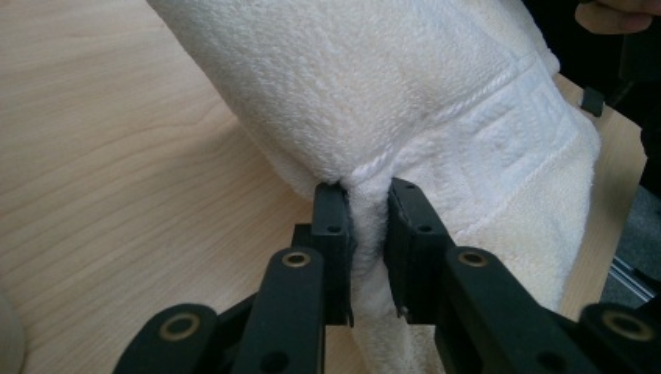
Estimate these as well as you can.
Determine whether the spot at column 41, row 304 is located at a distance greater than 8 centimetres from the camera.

yes

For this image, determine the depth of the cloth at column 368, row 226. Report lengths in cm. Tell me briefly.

Somewhere near 9.9 centimetres.

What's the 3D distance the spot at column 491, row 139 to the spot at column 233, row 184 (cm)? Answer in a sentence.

My estimate is 13.6 centimetres.

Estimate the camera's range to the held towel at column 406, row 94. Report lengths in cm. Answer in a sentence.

It's roughly 11.1 centimetres from the lens.

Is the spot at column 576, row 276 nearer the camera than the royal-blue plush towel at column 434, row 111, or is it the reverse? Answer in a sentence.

I can't find the royal-blue plush towel in this picture.

